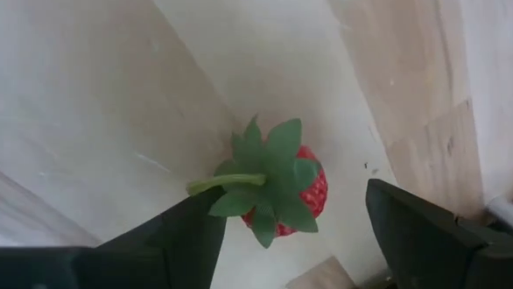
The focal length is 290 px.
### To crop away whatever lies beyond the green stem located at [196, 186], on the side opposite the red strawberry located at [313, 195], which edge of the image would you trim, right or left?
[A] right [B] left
B

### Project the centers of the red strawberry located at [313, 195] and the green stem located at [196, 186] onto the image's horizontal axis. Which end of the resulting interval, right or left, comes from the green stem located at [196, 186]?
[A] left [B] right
A

